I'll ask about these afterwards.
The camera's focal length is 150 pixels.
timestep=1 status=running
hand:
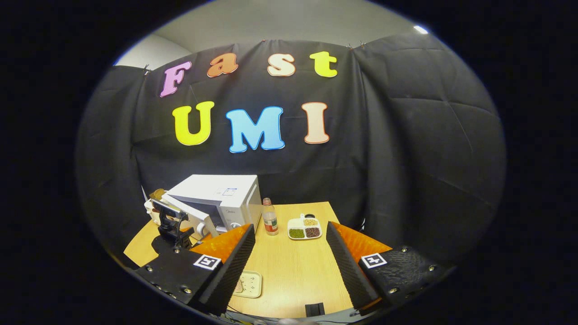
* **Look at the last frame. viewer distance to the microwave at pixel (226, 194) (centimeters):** 52.1
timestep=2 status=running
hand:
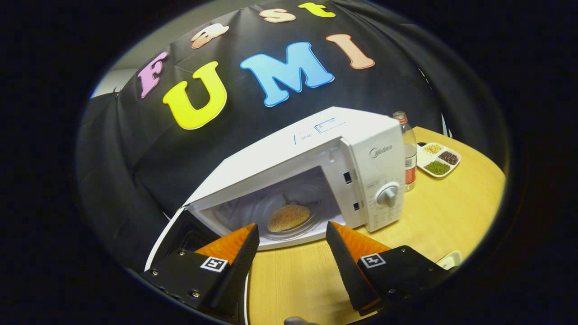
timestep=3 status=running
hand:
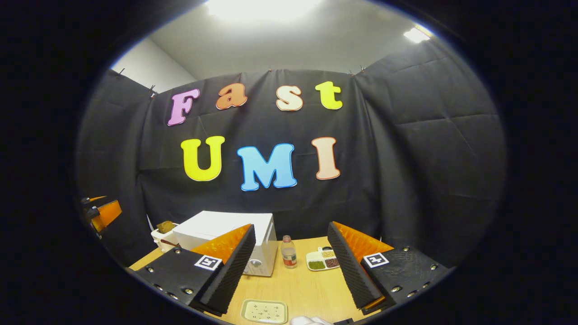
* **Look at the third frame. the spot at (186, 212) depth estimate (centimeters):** 75.6
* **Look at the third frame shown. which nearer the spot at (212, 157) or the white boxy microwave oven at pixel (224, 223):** white boxy microwave oven at pixel (224, 223)
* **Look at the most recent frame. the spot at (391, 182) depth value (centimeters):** 63.6
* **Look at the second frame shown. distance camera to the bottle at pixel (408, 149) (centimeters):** 23.0
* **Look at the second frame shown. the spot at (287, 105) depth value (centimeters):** 52.3
